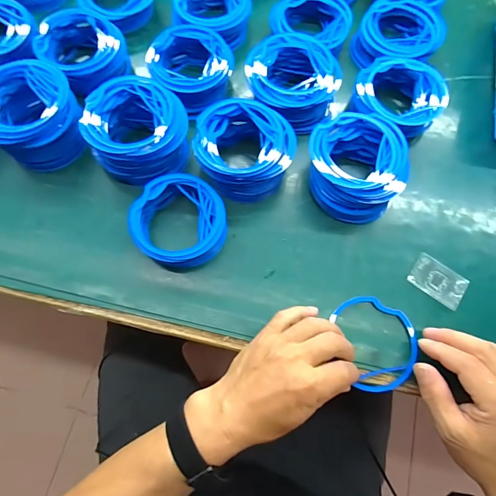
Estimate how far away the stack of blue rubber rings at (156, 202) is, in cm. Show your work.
Endpoints: (127, 220), (226, 220)
Real size: about 10.9 cm
Apparent size = 226 - 127 = 99 px
Focal length: about 340 px
Distance = focal length * real size / apparent size = 340 * 10.9 / 99 = 37.4 cm
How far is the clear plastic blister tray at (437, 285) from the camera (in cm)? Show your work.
Endpoints: (413, 265), (463, 297)
Real size: about 6.5 cm
Apparent size = sqrt((463 - 413)^2 + (297 - 265)^2) = 59 px
Distance = focal length * real size / apparent size = 340 * 6.5 / 59 = 37.5 cm
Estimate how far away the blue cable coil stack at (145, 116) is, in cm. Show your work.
Endpoints: (78, 125), (188, 125)
Real size: about 12.9 cm
Apparent size = 188 - 78 = 110 px
Distance = focal length * real size / apparent size = 340 * 12.9 / 110 = 39.9 cm
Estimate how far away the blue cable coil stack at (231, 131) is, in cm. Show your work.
Endpoints: (191, 148), (296, 148)
Real size: about 12.2 cm
Apparent size = 296 - 191 = 105 px
Distance = focal length * real size / apparent size = 340 * 12.2 / 105 = 39.5 cm
